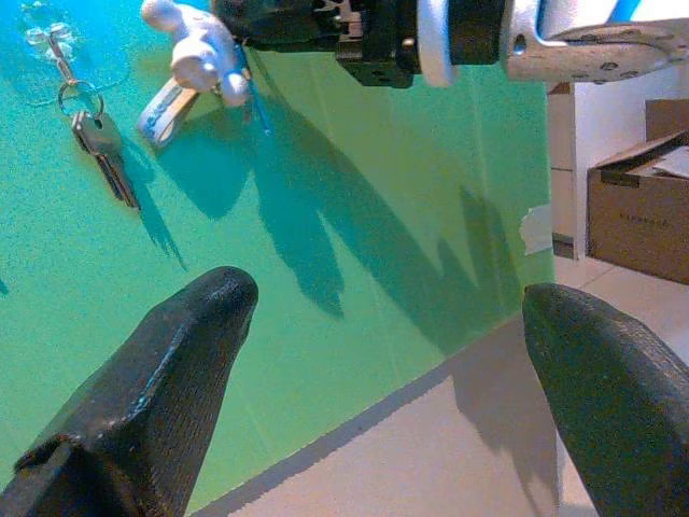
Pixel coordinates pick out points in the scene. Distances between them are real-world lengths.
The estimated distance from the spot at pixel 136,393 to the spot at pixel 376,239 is 259 mm.
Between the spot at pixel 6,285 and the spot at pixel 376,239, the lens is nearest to the spot at pixel 6,285.
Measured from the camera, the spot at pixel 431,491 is 458 mm away.
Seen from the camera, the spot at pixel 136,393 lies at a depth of 61 mm.
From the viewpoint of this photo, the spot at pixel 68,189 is 217 mm away.
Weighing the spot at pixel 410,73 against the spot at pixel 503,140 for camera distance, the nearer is the spot at pixel 410,73.
